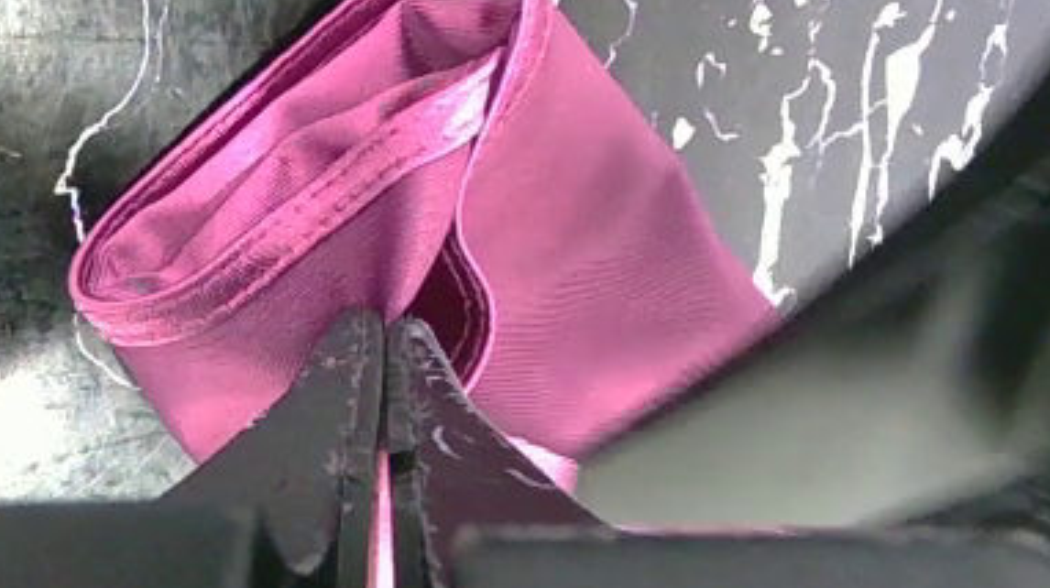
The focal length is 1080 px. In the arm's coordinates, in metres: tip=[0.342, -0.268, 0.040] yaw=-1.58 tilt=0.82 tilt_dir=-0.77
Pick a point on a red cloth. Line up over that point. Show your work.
Red cloth: pixel (441, 160)
Where the gripper would land: (287, 276)
Error right in the image: about 0.005 m
Error up in the image: about 0.026 m
Image right, in the arm's axes = (cos(yaw), sin(yaw)) = (cos(-1.58), sin(-1.58)) = (-0.009, -1.000)
Image up, in the arm's axes = (-sin(yaw), cos(yaw)) = (1.000, -0.009)
Move = error right * image right + error up * image up = 0.005 * (-0.009, -1.000) + 0.026 * (1.000, -0.009) = (0.026, -0.005) m
Goal = tip + move = (0.342, -0.268) + (0.026, -0.005) = (0.368, -0.273) m
Distance to move = sqrt(0.026^2 + (-0.005)^2) = 0.026 m
Lined up before moving (within 0.02 m)? 0.026 >= 0.02, so no
